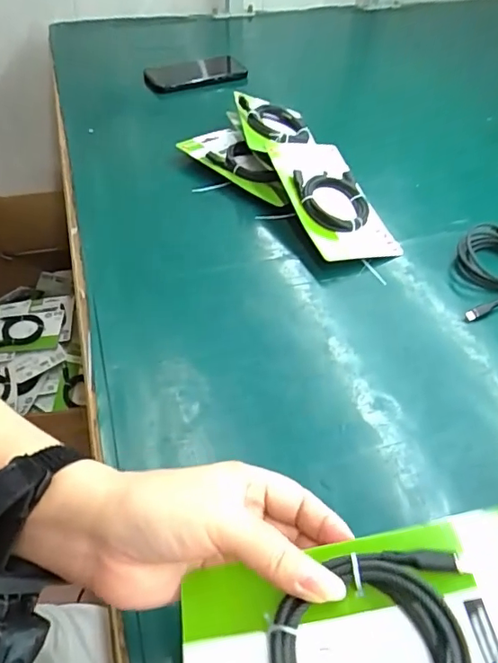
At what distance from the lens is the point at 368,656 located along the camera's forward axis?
24.7cm

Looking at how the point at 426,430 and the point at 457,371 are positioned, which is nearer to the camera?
the point at 426,430

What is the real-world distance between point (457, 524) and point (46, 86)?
1.176 meters

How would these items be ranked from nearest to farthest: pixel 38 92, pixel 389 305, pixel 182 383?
pixel 182 383 → pixel 389 305 → pixel 38 92

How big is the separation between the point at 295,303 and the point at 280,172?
0.193m

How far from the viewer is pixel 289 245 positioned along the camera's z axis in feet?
1.811

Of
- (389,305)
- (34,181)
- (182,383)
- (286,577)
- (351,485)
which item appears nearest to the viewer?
(286,577)

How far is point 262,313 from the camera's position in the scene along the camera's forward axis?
0.476 meters

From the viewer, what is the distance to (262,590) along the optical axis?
0.244m

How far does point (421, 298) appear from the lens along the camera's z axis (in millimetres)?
503

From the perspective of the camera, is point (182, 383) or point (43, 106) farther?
point (43, 106)

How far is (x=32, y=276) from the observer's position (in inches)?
48.92

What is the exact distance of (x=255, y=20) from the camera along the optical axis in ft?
3.650

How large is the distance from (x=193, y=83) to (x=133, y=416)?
0.612 meters

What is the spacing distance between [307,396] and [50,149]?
1054 millimetres

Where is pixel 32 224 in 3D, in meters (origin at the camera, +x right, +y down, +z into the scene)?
(-0.488, -0.242, 1.155)

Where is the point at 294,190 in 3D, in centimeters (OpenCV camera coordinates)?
(5.1, -15.8, 57.5)

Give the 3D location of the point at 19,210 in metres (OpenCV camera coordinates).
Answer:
(-0.507, -0.267, 1.130)

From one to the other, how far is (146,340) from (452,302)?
300mm

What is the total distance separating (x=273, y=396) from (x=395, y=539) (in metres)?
0.192

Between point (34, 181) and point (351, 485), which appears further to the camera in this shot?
point (34, 181)

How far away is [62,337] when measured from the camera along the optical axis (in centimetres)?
101.9

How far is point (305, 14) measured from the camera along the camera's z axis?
1162 mm
